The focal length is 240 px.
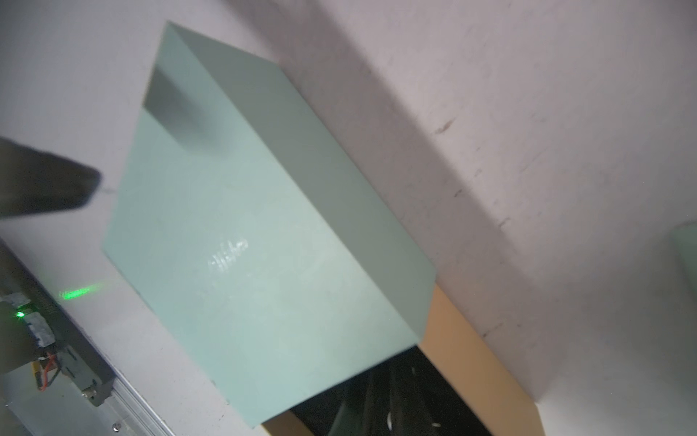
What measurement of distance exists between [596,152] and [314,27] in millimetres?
88

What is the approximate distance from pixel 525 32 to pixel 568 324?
0.263ft

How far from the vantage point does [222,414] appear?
0.585ft

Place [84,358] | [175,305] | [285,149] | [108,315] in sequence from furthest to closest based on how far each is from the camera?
[84,358]
[108,315]
[175,305]
[285,149]

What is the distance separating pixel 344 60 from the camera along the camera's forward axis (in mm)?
79

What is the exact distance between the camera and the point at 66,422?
0.325 m

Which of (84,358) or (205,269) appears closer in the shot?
(205,269)

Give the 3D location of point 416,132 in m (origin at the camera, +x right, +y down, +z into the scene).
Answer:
(0.020, -0.027, 0.077)

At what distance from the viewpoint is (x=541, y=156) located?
0.221 feet

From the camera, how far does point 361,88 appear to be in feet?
0.263

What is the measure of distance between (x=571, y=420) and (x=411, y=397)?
0.219 ft

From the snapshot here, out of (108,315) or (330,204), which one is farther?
(108,315)

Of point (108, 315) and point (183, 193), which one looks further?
point (108, 315)

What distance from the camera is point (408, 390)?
6.9cm

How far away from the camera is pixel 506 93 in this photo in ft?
0.218

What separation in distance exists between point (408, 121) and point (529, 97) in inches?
1.26

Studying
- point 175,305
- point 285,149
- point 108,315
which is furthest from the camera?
point 108,315

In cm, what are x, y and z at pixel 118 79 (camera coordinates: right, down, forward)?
(-11.9, -6.7, 12.3)

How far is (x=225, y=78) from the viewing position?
6.4 cm

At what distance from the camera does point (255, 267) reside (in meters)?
0.072

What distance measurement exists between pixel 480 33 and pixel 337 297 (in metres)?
0.076

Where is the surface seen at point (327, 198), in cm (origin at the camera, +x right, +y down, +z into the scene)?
(-0.7, -0.6, 6.7)

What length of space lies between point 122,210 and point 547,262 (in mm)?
142
